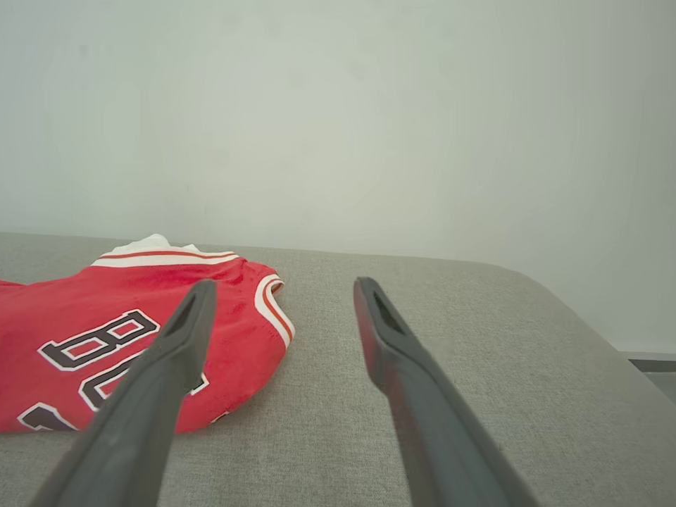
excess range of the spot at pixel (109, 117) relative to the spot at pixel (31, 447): 375 millimeters.
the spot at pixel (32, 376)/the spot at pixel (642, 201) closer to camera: The spot at pixel (32, 376).
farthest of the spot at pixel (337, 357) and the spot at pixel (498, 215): The spot at pixel (498, 215).
